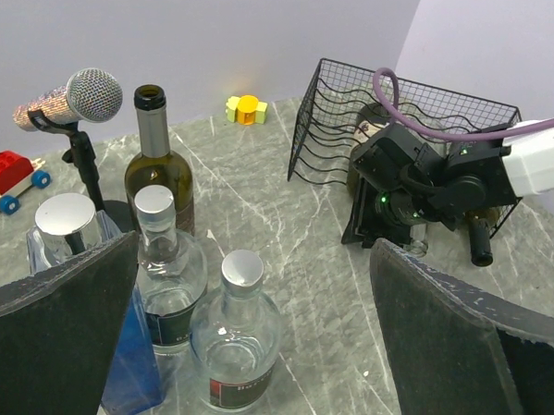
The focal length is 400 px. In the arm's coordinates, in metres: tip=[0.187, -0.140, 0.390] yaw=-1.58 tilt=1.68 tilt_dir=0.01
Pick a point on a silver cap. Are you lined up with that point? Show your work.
Silver cap: pixel (242, 262)
Where the gripper would land if it went straight down: below the picture
Error right in the picture ≈ 0.002 m
Error up in the picture ≈ 0.090 m
Picture right, in the arm's axes = (cos(yaw), sin(yaw)) = (cos(-1.58), sin(-1.58)) = (-0.009, -1.000)
Picture up, in the arm's axes = (-sin(yaw), cos(yaw)) = (1.000, -0.009)
Move = error right × picture right + error up × picture up = 0.002 × (-0.009, -1.000) + 0.090 × (1.000, -0.009) = (0.090, -0.003) m
Goal = tip + move = (0.187, -0.140) + (0.090, -0.003) = (0.277, -0.143) m
Length of the move = √(0.090² + (-0.003)²) = 0.090 m
Lined up (within 0.02 m)? 0.090 ≥ 0.02, so no
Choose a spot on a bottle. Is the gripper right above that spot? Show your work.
Bottle: pixel (237, 318)
Where the gripper would land if it went straight down: below the picture
Error right in the picture ≈ 0.004 m
Error up in the picture ≈ 0.076 m
Picture right, in the arm's axes = (cos(yaw), sin(yaw)) = (cos(-1.58), sin(-1.58)) = (-0.009, -1.000)
Picture up, in the arm's axes = (-sin(yaw), cos(yaw)) = (1.000, -0.009)
Move = error right × picture right + error up × picture up = 0.004 × (-0.009, -1.000) + 0.076 × (1.000, -0.009) = (0.076, -0.005) m
Goal = tip + move = (0.187, -0.140) + (0.076, -0.005) = (0.263, -0.145) m
Length of the move = √(0.076² + (-0.005)²) = 0.076 m
Lined up (within 0.02 m)? 0.076 ≥ 0.02, so no
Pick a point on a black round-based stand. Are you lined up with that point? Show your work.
Black round-based stand: pixel (79, 156)
Where the gripper would land if it went straight down: below the picture
Error right in the picture ≈ -0.201 m
Error up in the picture ≈ 0.278 m
Picture right, in the arm's axes = (cos(yaw), sin(yaw)) = (cos(-1.58), sin(-1.58)) = (-0.009, -1.000)
Picture up, in the arm's axes = (-sin(yaw), cos(yaw)) = (1.000, -0.009)
Move = error right × picture right + error up × picture up = -0.201 × (-0.009, -1.000) + 0.278 × (1.000, -0.009) = (0.280, 0.198) m
Goal = tip + move = (0.187, -0.140) + (0.280, 0.198) = (0.467, 0.058) m
Length of the move = √(0.280² + 0.198²) = 0.343 m
Lined up (within 0.02 m)? 0.343 ≥ 0.02, so no
